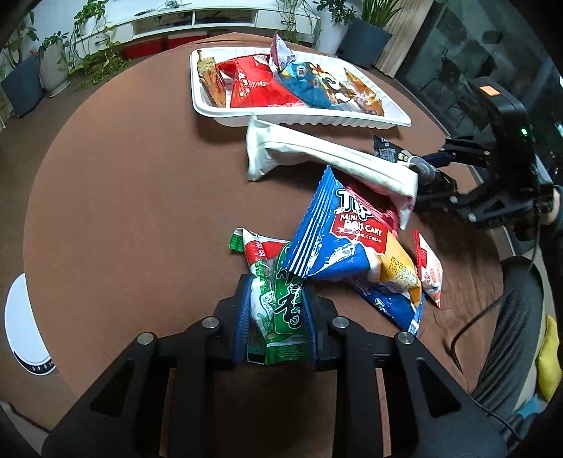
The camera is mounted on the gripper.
Q: quick check: point [207, 156] or point [320, 375] closer to cam?
A: point [320, 375]
Q: Is point [127, 109] or is point [134, 212] the farther one from the camera?
A: point [127, 109]
Q: quick check: point [431, 255] or point [371, 372] closer to cam?
A: point [371, 372]
Q: How far does point [324, 84] lie from the point of view of this shot? (in inches) Digits only.
A: 9
